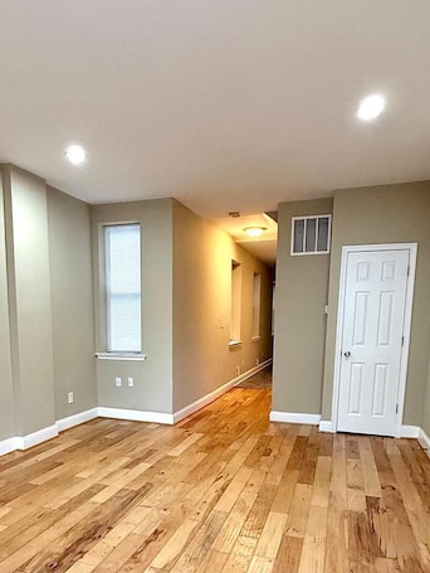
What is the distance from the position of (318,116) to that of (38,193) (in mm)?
2583

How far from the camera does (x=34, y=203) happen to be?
4.15 meters

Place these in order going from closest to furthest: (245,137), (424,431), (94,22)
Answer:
1. (94,22)
2. (245,137)
3. (424,431)

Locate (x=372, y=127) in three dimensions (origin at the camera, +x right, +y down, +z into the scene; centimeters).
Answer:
(108, -103, 346)

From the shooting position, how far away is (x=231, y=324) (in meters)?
7.36

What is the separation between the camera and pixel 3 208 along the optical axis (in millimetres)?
3837

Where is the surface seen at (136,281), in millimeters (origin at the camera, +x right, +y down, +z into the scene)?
(-957, 1, 5112)

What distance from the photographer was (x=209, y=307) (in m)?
6.10

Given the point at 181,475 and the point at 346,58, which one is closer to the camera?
the point at 346,58

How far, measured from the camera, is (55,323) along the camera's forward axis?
4377 mm

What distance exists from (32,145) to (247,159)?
69.2 inches

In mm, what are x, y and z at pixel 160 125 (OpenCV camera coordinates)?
(-411, -1062, 3291)

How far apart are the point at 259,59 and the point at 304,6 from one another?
39cm

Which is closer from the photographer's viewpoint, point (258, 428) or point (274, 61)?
point (274, 61)

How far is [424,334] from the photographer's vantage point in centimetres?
452

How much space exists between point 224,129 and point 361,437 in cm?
328

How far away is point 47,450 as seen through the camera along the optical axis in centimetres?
365

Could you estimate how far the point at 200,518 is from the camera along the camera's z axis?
2.40 meters

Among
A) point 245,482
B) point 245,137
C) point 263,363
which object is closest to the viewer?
point 245,482

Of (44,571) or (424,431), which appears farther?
(424,431)

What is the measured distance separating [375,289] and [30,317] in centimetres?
350

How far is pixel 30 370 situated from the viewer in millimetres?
3834

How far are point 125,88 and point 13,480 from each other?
2786 mm
